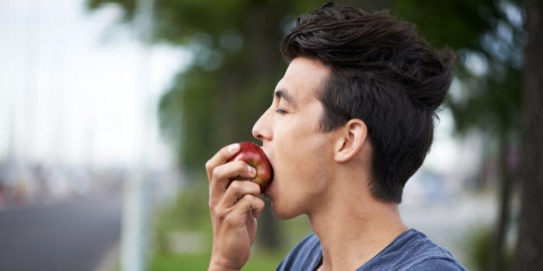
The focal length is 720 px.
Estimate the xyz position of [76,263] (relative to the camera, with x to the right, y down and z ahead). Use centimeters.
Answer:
(-393, 259, 1452)

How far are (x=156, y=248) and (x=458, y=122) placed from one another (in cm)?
1029

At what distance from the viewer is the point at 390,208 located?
218 cm

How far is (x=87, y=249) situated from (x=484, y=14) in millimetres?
12916

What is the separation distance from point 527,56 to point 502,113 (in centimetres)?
335

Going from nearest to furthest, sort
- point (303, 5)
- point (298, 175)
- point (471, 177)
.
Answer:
1. point (298, 175)
2. point (303, 5)
3. point (471, 177)

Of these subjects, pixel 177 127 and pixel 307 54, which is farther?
pixel 177 127

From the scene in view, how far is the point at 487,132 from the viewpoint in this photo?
9133 millimetres

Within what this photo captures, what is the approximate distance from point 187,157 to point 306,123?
37339mm

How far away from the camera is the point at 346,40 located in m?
2.06

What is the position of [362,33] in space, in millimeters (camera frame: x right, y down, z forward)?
(260, -294, 2064)

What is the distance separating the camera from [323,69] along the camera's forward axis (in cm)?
217

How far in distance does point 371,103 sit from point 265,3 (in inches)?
459

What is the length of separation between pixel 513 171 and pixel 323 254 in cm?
753

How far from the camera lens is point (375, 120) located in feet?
6.86

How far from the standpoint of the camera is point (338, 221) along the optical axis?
2188mm

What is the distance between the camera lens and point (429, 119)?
2.15m

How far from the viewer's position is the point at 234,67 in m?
19.9

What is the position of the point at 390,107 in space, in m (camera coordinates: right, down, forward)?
(0.34, -0.08, 2.07)

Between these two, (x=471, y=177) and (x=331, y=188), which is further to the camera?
(x=471, y=177)

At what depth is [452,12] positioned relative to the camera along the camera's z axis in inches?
263

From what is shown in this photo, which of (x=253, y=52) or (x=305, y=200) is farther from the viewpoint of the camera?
(x=253, y=52)

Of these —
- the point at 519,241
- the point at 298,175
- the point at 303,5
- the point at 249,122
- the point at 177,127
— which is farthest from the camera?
the point at 177,127
